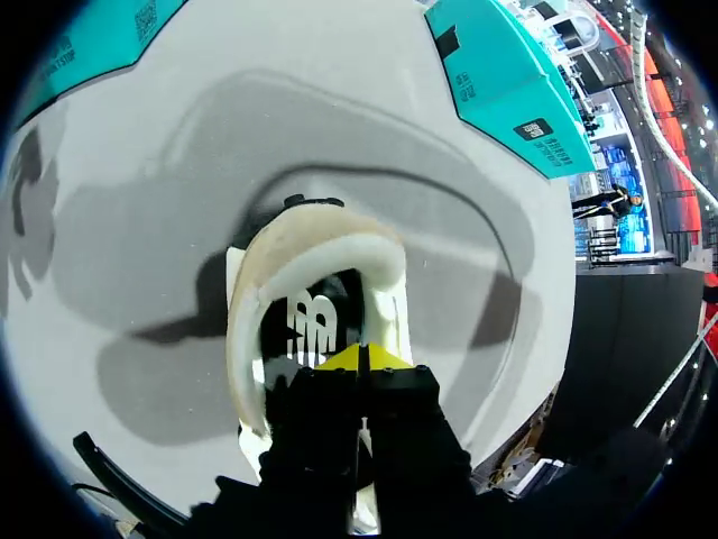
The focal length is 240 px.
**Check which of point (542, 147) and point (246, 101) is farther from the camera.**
Point (542, 147).

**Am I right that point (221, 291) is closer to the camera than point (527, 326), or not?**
Yes.

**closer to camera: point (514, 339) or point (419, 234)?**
Point (419, 234).

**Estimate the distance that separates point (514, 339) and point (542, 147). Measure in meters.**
0.330 metres.

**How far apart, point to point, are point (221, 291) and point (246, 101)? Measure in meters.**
0.153 metres.

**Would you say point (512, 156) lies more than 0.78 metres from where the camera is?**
No.

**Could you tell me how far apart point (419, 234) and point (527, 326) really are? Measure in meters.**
0.308 metres.

